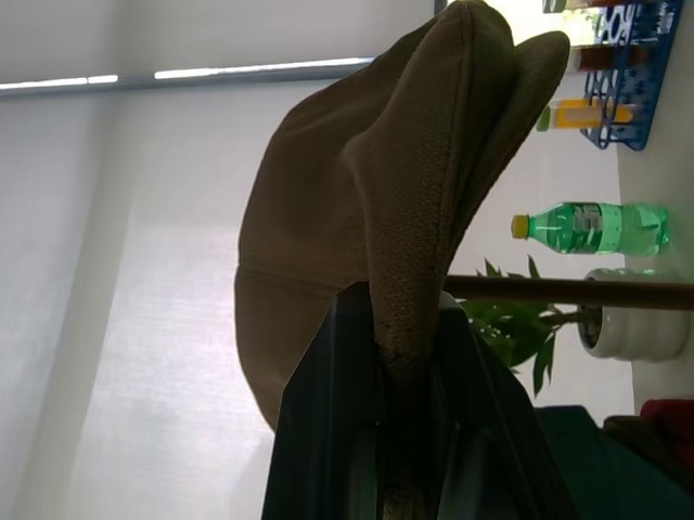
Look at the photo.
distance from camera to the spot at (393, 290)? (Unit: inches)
I'd say 2.7 in.
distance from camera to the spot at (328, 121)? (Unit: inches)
I'd say 6.4 in.
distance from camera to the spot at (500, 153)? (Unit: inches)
I'd say 3.2 in.
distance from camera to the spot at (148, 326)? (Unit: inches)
I'd say 36.2 in.
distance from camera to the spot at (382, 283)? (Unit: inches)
I'd say 2.8 in.
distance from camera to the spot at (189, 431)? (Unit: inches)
I'd say 33.4 in.
